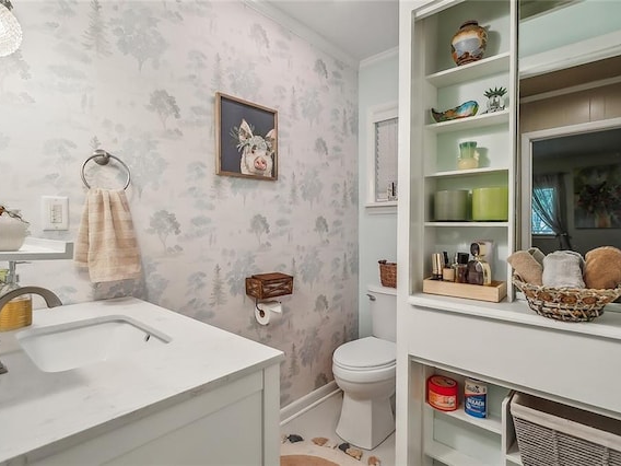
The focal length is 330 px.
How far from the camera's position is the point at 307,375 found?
2.17m

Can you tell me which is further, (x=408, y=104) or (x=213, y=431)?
(x=408, y=104)

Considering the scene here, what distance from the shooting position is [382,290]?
2.16 m

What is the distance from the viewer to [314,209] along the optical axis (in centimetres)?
219

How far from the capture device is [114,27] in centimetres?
131

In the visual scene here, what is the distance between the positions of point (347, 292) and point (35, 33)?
7.02 feet

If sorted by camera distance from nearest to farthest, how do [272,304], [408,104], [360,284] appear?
[408,104] < [272,304] < [360,284]

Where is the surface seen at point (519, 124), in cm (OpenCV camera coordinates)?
(89, -46, 140)

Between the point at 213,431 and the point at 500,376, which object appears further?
the point at 500,376

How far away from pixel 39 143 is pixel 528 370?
6.30 feet

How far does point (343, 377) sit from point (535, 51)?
5.81 ft

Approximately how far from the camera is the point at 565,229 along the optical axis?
134 centimetres

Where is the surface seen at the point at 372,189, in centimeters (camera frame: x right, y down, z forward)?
(46, -32, 246)

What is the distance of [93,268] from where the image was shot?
3.92 feet

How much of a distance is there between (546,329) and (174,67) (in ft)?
6.07

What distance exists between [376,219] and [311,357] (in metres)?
1.08

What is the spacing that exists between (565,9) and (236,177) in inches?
63.7

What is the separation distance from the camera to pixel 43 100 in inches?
45.3

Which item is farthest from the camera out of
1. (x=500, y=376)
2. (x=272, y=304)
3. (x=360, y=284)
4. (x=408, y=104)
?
(x=360, y=284)

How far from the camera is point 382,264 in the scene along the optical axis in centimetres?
223

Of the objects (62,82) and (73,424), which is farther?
(62,82)

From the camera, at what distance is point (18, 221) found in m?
0.75

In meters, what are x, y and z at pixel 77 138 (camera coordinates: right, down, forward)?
(-0.88, -0.36, 1.23)
